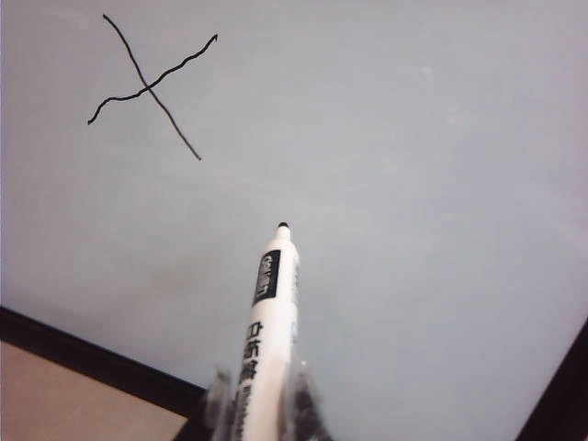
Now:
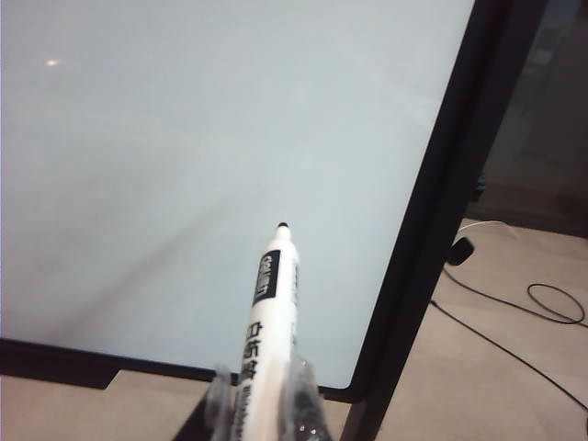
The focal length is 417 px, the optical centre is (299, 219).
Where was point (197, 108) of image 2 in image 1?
[391, 209]
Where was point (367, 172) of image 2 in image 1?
[544, 286]
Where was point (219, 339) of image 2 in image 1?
[360, 418]
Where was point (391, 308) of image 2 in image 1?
[545, 423]
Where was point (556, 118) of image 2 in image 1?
out of view
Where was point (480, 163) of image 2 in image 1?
out of view
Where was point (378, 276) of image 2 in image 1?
[536, 388]
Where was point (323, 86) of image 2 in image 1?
[515, 204]
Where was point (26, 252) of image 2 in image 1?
[212, 305]
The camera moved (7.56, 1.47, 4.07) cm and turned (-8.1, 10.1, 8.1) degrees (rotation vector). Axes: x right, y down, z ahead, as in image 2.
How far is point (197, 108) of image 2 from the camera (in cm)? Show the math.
In image 1: (391, 209)
Lens distortion: small
With the camera's turn undone = (391, 209) rotated by (8.1, -10.1, -8.1) degrees = (311, 143)
Shift in x = 311 - 197 = 114 px
Pixels from centre = 311 - 299 = 12 px
Depth = (focal length * move right - pixels from centre * move ahead) / shift = (417 * 7.56 - 12 * 4.07) / 114 = (3152.52 - 48.84) / 114 = 3103.68 / 114 = 27.2 cm
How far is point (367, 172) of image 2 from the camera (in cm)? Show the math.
In image 1: (544, 286)
Lens distortion: small
With the camera's turn undone = (544, 286) rotated by (8.1, -10.1, -8.1) degrees = (455, 196)
Shift in x = 455 - 367 = 88 px
Pixels from centre = 455 - 299 = 156 px
Depth = (focal length * move right - pixels from centre * move ahead) / shift = (417 * 7.56 - 156 * 4.07) / 88 = (3152.52 - 634.92) / 88 = 2517.6 / 88 = 28.6 cm
